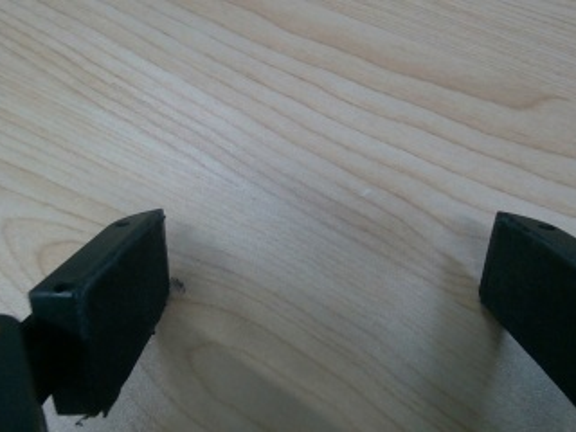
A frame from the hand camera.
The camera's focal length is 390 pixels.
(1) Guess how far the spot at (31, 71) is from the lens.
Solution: 139 millimeters.
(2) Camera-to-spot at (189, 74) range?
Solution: 138 millimeters.
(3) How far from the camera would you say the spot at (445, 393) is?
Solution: 91 millimeters.
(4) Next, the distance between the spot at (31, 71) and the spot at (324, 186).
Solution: 114 millimeters.
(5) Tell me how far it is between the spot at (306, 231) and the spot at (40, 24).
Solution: 136 millimeters.
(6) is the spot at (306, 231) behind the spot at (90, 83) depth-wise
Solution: No.
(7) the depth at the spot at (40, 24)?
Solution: 151 millimeters.
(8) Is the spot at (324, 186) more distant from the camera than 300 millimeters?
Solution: No.
